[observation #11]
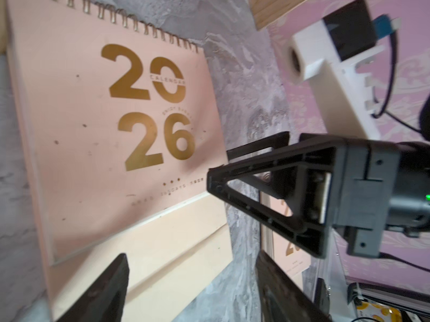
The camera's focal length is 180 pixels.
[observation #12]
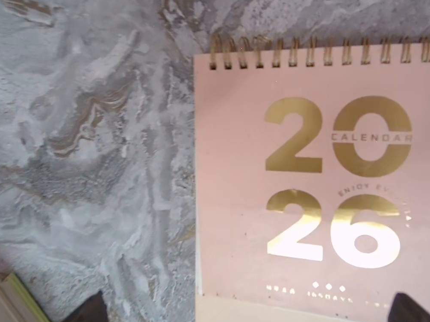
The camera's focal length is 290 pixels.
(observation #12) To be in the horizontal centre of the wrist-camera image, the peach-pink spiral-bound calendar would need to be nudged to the left.
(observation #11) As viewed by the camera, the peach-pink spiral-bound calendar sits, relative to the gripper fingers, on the left.
